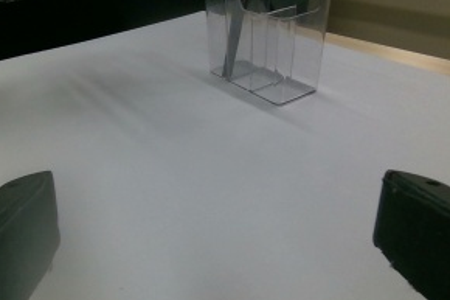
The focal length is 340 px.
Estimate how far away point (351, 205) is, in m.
0.222
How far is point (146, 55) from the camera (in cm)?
50.4
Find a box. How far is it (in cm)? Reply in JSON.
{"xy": [269, 38], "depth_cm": 31.5}
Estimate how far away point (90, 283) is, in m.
0.194
